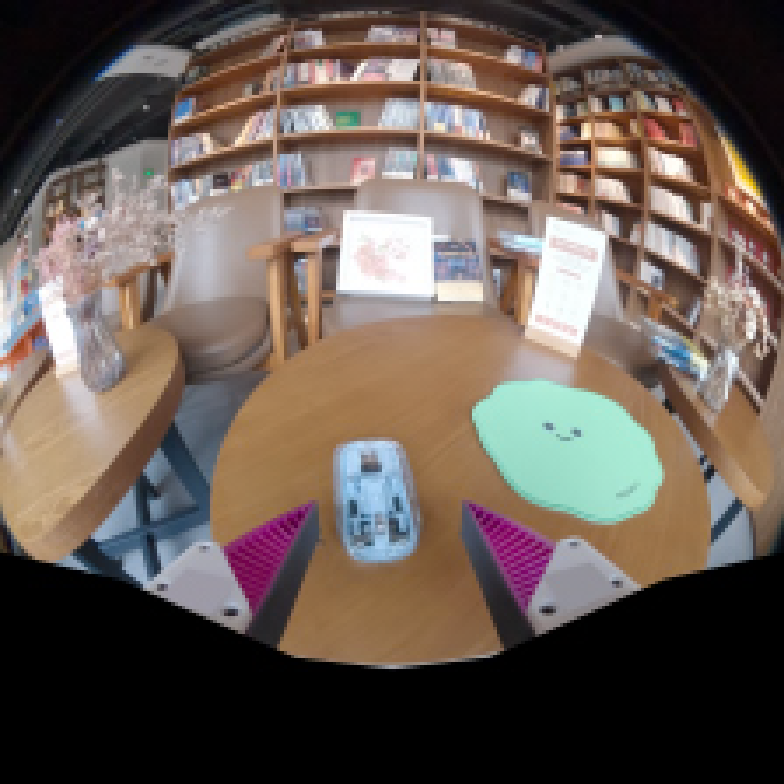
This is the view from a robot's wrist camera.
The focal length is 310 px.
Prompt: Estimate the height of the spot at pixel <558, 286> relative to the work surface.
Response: 10.5 cm

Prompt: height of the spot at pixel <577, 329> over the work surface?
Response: 4.5 cm

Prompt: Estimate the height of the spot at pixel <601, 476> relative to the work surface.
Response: 0.0 cm

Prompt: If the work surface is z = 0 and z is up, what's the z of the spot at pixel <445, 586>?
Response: 0.0 cm

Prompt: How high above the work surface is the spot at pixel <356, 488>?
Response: 1.6 cm

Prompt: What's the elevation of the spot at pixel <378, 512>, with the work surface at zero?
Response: 1.6 cm

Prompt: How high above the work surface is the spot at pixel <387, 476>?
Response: 1.5 cm

